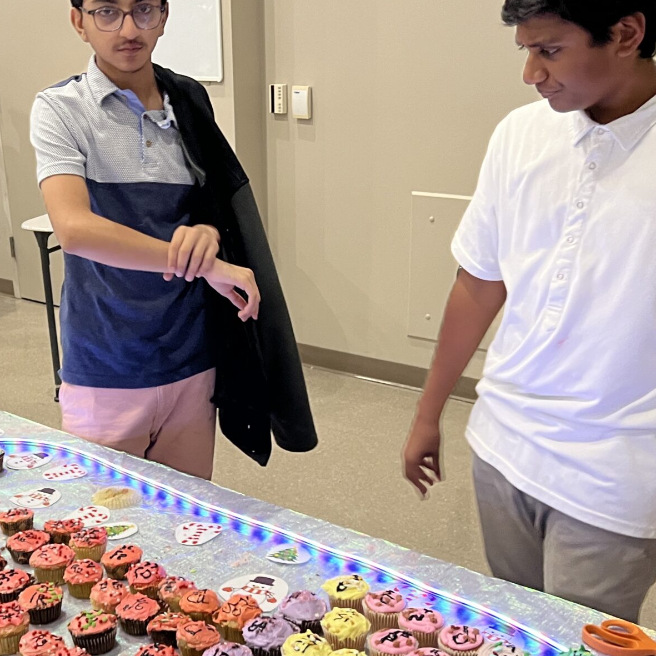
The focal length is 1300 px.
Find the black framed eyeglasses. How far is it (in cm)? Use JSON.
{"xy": [119, 16], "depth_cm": 190.1}
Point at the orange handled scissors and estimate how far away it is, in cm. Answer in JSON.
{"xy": [646, 647], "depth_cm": 152.3}
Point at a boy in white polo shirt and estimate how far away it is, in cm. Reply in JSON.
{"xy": [614, 289], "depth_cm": 165.5}
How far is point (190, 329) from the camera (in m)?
2.179
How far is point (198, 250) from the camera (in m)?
1.829
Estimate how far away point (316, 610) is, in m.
1.624
